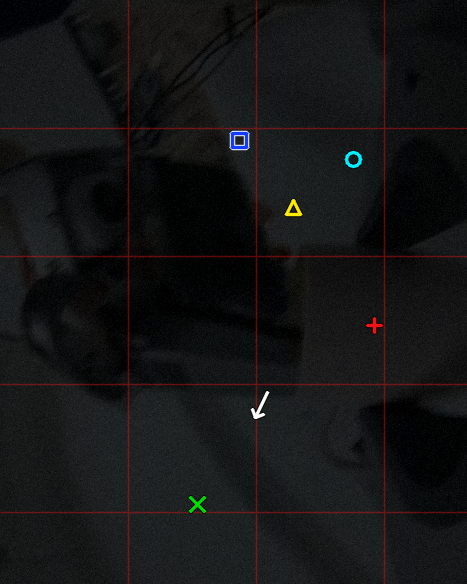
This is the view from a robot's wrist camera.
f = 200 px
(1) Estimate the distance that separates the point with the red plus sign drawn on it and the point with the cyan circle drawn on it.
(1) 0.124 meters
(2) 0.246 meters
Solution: (2)
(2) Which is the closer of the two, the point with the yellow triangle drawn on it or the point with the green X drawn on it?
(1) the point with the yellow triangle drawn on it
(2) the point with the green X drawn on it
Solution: (1)
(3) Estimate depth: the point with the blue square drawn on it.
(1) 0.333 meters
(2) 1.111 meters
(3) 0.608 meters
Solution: (1)
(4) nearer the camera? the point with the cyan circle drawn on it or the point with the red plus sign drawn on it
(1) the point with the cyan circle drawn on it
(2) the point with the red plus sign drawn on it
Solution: (2)
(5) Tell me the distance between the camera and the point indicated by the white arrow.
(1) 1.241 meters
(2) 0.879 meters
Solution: (2)
